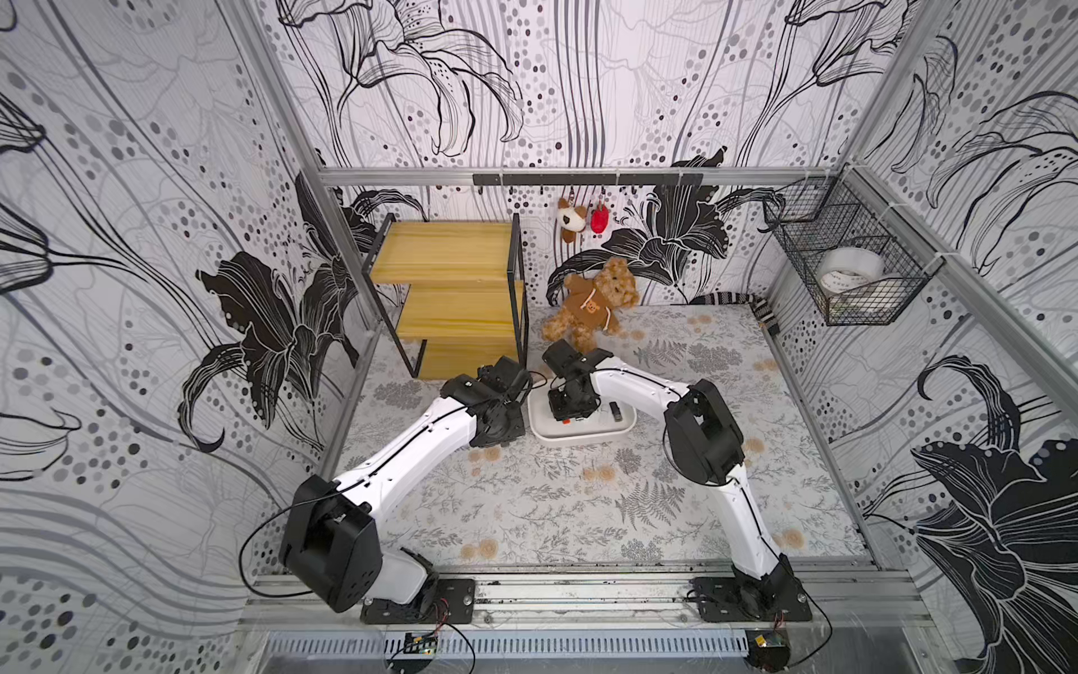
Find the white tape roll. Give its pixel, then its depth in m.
(846, 267), 0.735 m
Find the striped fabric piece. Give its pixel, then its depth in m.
(761, 305), 1.234 m
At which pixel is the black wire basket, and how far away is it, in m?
(862, 260), 0.739 m
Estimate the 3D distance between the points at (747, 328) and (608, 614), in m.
0.835
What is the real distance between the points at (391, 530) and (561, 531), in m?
0.350
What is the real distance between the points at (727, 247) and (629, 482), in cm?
68.6
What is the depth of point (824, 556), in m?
0.801
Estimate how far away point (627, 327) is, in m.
1.189
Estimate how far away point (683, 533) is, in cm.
82.9
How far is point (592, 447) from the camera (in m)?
0.952
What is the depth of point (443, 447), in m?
0.531
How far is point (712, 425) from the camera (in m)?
0.608
